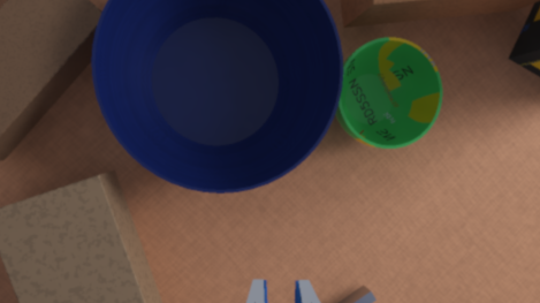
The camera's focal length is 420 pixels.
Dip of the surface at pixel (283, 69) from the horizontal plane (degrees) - 51 degrees
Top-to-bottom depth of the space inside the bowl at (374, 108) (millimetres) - 41 mm
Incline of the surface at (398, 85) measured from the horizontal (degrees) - 42 degrees
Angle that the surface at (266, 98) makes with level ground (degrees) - 0 degrees
